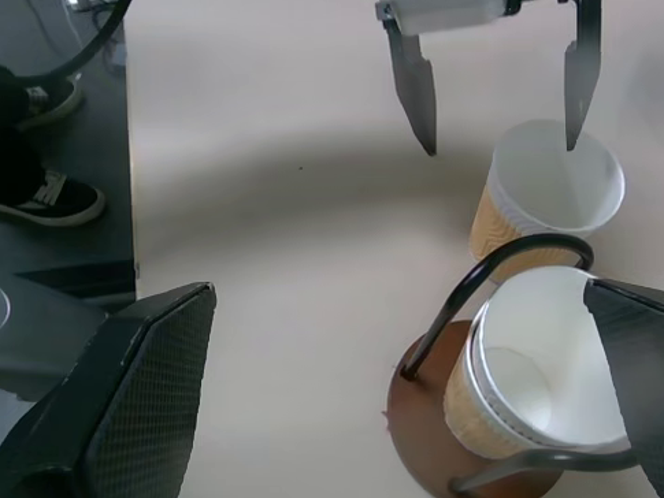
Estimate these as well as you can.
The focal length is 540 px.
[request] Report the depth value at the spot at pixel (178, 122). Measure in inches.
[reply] 15.4 inches
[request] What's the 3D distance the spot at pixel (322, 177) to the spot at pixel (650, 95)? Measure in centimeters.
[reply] 28.3 centimeters
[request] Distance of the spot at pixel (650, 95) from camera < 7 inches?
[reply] No
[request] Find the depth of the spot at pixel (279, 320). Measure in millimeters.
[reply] 323 millimeters
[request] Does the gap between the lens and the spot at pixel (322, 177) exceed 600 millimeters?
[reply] No
